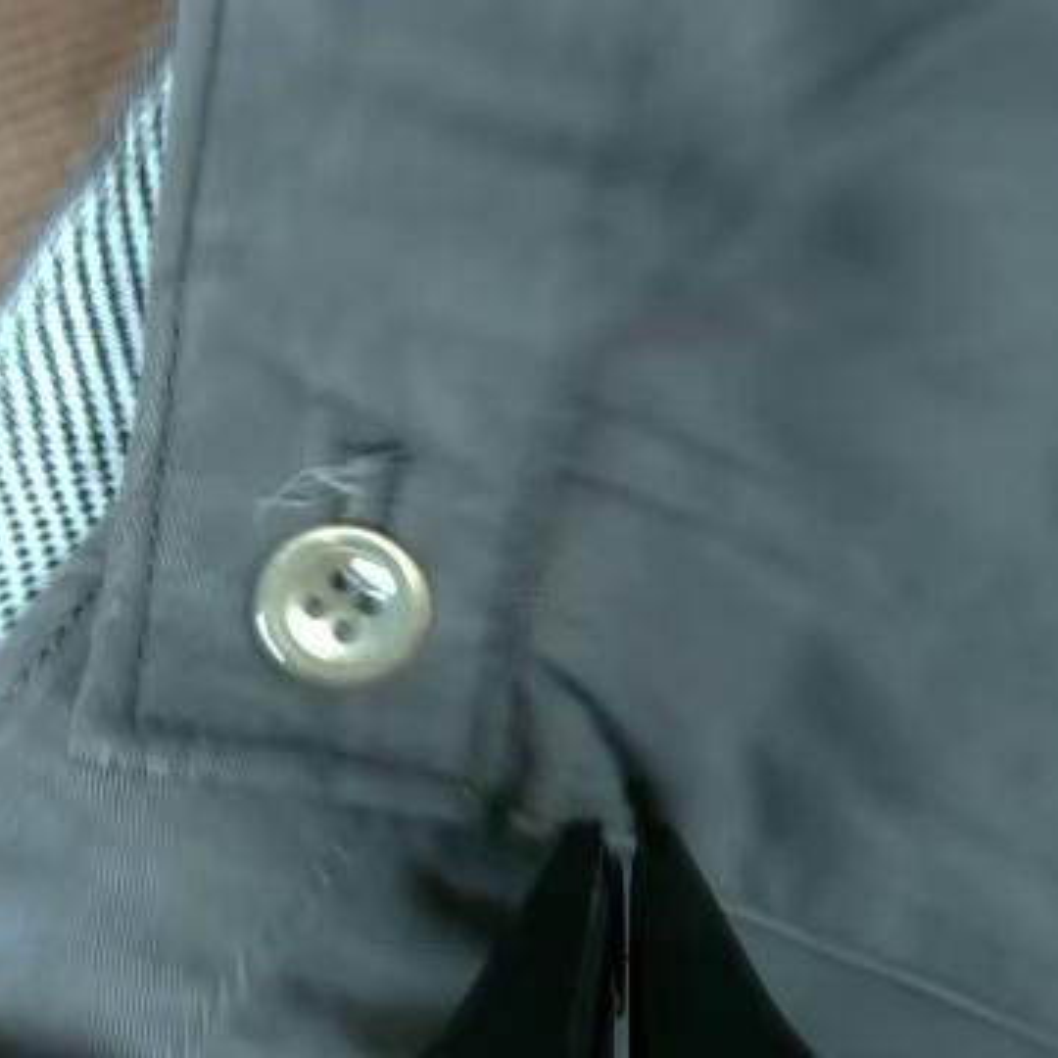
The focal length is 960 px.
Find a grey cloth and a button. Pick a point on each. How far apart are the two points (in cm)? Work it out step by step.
Grey cloth: pixel (944, 351), depth ~ 11.0 cm
Button: pixel (345, 603), depth ~ 9.3 cm
Offset in the image plane ~ 7.0 cm
Depth offset = 11.0 - 9.3 = 1.7 cm
Straight-line distance = sqrt(offset in the image plane**2 + depth offset**2) = sqrt(7.0**2 + 1.7**2) = 7.2 cm
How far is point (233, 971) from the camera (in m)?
0.09
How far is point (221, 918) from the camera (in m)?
0.09
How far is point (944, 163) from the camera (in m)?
0.11
